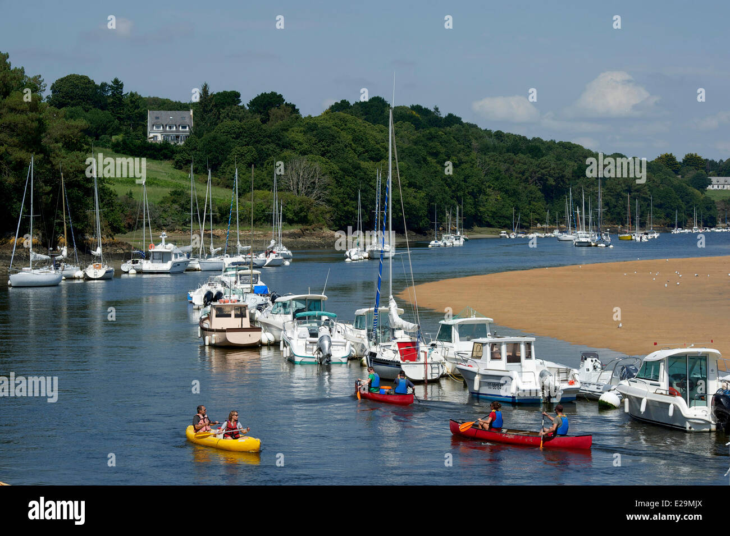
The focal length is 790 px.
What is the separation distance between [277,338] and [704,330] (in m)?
27.2

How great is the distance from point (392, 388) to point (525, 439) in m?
8.95

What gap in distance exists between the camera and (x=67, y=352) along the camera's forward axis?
162ft

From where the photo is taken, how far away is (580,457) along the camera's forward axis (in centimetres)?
2738

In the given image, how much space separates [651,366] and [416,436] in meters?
9.59

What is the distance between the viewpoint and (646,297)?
226 ft

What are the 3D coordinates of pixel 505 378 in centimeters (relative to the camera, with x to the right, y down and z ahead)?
(617, 485, 3481)

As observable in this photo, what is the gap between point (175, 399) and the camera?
36.8m

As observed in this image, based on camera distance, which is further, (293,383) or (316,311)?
(316,311)

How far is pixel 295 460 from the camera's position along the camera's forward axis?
89.1 ft

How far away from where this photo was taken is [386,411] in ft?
111

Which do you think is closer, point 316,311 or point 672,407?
point 672,407

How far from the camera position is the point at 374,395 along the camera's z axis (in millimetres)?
35531

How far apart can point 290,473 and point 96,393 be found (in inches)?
651

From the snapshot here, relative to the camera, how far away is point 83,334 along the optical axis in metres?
57.4

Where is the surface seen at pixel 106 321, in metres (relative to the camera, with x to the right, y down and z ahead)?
(-20.97, 4.37, 64.06)

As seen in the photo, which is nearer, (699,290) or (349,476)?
(349,476)

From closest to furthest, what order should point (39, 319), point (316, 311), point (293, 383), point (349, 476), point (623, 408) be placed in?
1. point (349, 476)
2. point (623, 408)
3. point (293, 383)
4. point (316, 311)
5. point (39, 319)

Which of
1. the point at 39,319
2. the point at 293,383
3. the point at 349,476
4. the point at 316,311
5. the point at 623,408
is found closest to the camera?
the point at 349,476

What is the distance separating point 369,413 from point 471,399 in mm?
5051

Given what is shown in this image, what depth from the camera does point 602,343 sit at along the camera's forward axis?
46625mm

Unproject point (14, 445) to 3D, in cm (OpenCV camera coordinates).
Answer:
(-1308, 662, 2945)

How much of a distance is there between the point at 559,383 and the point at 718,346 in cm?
1432
